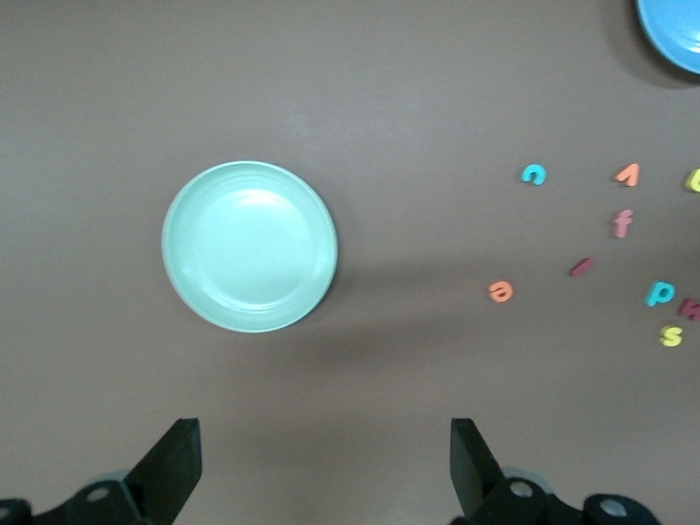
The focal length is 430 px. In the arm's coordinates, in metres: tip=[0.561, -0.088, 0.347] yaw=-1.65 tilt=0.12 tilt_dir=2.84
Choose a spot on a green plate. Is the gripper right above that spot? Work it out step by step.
Green plate: at (252, 243)
Where the gripper would land: (352, 259)
Offset right in the image: about -0.117 m
Offset up in the image: about 0.023 m
Image right, in the arm's axes = (cos(yaw), sin(yaw)) = (cos(-1.65), sin(-1.65)) = (-0.079, -0.997)
Image up, in the arm's axes = (-sin(yaw), cos(yaw)) = (0.997, -0.079)
Move = offset right * image right + offset up * image up = -0.117 * (-0.079, -0.997) + 0.023 * (0.997, -0.079) = (0.032, 0.115) m
Goal = tip + move = (0.561, -0.088) + (0.032, 0.115) = (0.593, 0.027) m
Length of the move = sqrt(0.032^2 + 0.115^2) = 0.119 m
Lined up (within 0.02 m)? 0.119 >= 0.02, so no
